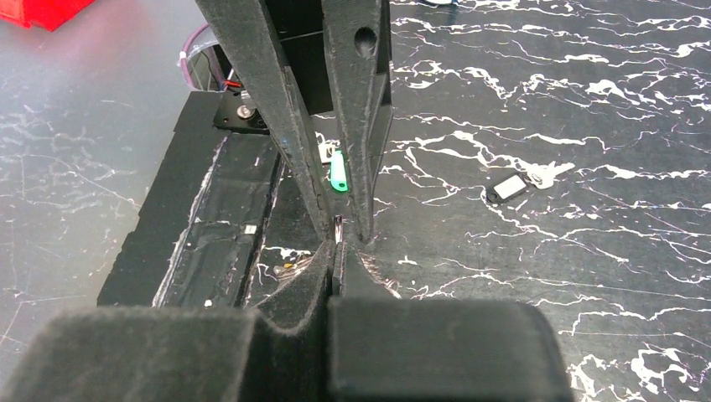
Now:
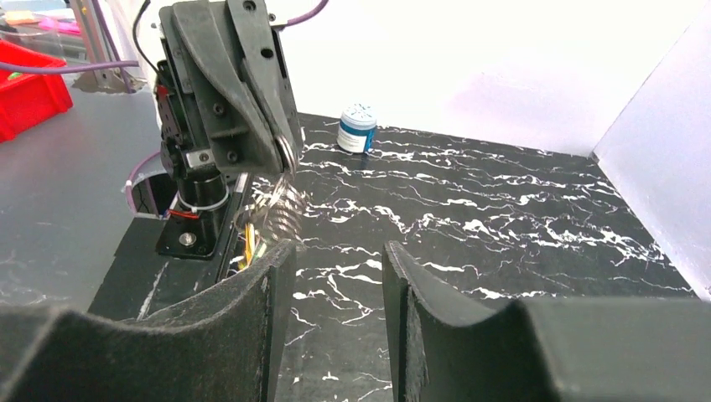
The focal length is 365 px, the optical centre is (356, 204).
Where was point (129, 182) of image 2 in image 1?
[183, 54]
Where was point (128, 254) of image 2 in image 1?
[187, 129]
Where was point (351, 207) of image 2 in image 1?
[435, 70]
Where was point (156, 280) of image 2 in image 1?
[215, 155]
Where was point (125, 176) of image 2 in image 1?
[179, 49]
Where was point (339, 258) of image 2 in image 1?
[419, 129]
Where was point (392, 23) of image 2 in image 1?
out of view
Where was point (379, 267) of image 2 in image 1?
[469, 139]
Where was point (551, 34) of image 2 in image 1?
out of view
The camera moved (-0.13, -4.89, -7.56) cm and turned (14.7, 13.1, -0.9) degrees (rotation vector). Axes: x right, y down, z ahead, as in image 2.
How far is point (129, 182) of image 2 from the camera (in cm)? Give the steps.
In image 1: (183, 54)
Lens distortion: small
Corrected for the turn = (183, 54) rotated by (-14.7, -13.1, 0.9) degrees = (87, 138)
Parallax in y = 138 − 182 = -44 px
Pixels from centre = 138 − 204 = -66 px
Depth = (focal length × move down − pixels from centre × move ahead) / parallax = (365 × (-4.89) − (-66) × (-7.56)) / (-44) = (-1784.85 − 498.96) / (-44) = -2283.81 / (-44) = 51.9 cm
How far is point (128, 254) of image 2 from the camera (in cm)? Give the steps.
In image 1: (187, 129)
Lens distortion: small
Corrected for the turn = (187, 129) rotated by (-14.7, -13.1, 0.9) degrees = (77, 216)
Parallax in x = 77 − 128 = -51 px
Pixels from centre = 77 − 356 = -279 px
Depth = (focal length × move right − pixels from centre × move ahead) / parallax = (365 × (-0.13) − (-279) × (-7.56)) / (-51) = (-47.45 − 2109.24) / (-51) = -2156.69 / (-51) = 42.3 cm
